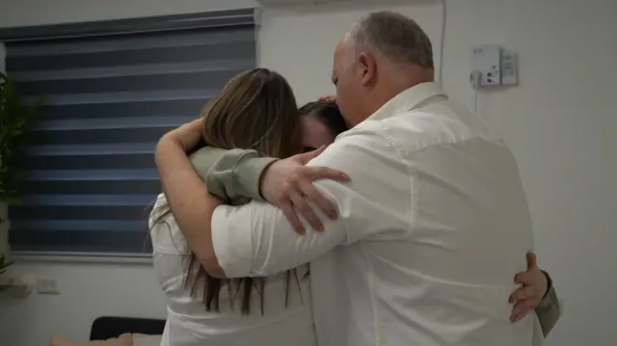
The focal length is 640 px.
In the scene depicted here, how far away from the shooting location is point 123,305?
326cm

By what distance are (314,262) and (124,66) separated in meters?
2.35

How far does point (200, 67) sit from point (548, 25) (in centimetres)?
158

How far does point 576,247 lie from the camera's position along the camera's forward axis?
101 inches

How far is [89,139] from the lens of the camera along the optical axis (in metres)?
3.30

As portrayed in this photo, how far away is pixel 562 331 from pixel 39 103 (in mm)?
2671

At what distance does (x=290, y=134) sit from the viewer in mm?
1321

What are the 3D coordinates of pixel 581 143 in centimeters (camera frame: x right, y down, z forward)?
(109, -12, 254)

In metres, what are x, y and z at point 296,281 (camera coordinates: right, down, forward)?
(-0.02, 0.21, 1.21)

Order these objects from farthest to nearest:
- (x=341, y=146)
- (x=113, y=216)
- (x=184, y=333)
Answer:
(x=113, y=216), (x=184, y=333), (x=341, y=146)

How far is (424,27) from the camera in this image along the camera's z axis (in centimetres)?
271

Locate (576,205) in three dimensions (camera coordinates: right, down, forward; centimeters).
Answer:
(107, 13, 255)

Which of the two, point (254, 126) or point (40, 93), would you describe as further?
point (40, 93)

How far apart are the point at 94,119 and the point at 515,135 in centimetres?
206

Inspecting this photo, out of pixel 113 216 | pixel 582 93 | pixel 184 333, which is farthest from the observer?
pixel 113 216

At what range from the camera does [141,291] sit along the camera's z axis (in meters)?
3.22

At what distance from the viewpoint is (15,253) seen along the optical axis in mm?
3426

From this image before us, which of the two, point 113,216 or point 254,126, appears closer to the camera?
point 254,126

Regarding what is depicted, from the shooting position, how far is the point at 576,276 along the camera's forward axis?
101 inches

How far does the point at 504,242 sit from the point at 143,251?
2365 millimetres

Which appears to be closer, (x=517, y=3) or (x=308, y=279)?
(x=308, y=279)

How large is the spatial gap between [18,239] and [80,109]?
79cm

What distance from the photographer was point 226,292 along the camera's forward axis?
1.22 m
